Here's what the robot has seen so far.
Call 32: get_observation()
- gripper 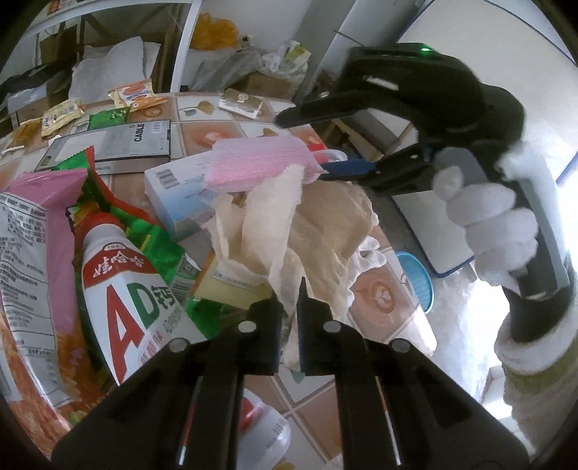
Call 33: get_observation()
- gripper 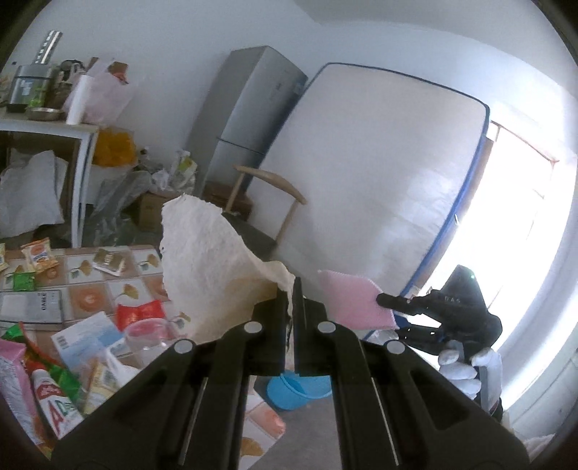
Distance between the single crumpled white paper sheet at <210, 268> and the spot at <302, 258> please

139.6 centimeters

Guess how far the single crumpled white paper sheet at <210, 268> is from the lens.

11.2 centimeters

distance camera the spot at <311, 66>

195.9 centimeters

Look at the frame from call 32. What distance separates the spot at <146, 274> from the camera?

10.7 centimeters

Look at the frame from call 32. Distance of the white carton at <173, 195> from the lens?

17.4 centimeters

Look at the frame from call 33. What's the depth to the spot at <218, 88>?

166.2 centimeters

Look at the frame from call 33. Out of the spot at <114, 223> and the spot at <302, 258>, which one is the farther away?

The spot at <302, 258>

